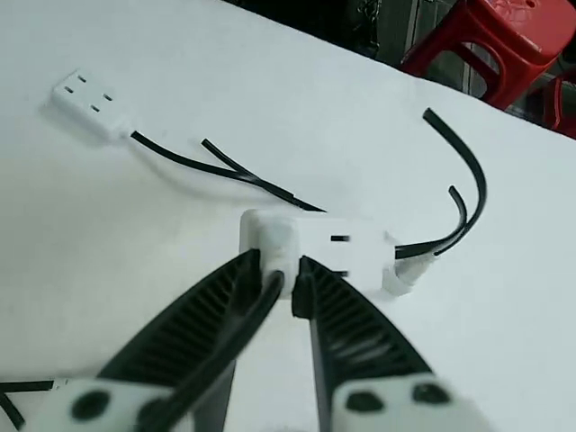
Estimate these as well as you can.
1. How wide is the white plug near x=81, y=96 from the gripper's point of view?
0.031 meters
